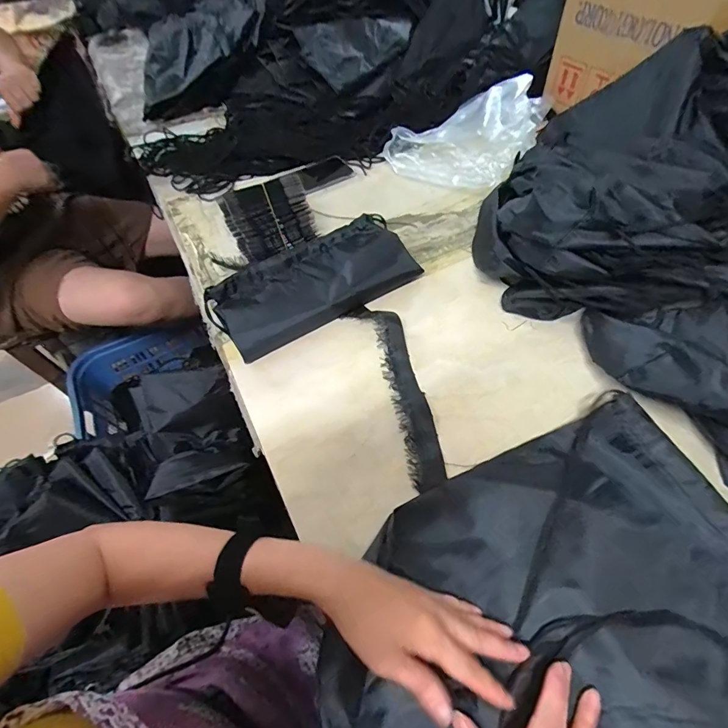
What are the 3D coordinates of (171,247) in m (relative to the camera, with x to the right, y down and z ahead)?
(-0.555, -0.336, 1.196)

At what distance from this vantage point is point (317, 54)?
3.039ft

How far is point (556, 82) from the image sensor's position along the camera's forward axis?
2.765ft

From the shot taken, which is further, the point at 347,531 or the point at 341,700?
the point at 347,531

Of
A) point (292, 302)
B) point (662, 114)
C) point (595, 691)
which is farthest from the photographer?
point (662, 114)

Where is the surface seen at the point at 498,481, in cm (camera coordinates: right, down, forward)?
(13.7, 12.0, 42.4)

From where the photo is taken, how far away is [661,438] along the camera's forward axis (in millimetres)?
410

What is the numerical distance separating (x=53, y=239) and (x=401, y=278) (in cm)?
92.6

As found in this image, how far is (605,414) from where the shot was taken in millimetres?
428

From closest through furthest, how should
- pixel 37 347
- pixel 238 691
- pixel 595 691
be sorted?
pixel 595 691, pixel 238 691, pixel 37 347

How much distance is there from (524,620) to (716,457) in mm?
271

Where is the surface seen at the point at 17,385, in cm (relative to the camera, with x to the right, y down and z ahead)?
(-124.6, 7.8, 149.7)

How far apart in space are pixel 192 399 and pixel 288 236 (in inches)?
11.17

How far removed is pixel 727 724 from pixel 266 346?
55.1cm

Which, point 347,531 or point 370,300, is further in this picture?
point 370,300

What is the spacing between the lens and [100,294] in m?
0.821

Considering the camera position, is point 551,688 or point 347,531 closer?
point 551,688

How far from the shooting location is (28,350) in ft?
3.350

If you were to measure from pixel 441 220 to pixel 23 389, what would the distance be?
1.606 metres

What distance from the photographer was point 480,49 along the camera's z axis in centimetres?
88.5

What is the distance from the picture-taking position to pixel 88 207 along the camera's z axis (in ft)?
3.469

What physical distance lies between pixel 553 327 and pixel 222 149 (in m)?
0.716

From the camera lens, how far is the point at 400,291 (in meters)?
0.597
